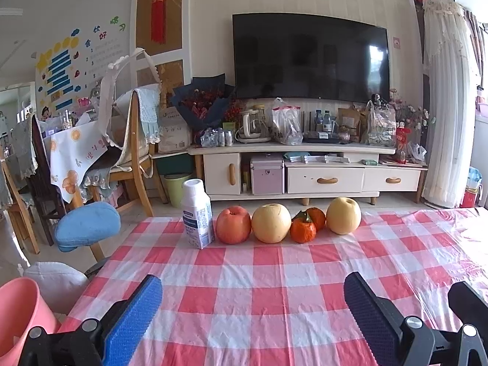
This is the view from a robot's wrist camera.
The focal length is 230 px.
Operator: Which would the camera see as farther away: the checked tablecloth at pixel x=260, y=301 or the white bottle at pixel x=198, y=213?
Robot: The white bottle
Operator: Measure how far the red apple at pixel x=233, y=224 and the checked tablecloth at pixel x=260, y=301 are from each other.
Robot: Roughly 16.5 cm
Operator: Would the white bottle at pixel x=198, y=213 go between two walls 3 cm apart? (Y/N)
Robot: N
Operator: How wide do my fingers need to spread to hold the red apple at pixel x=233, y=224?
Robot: Roughly 7.5 cm
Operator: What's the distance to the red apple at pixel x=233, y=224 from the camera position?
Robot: Roughly 43.6 cm
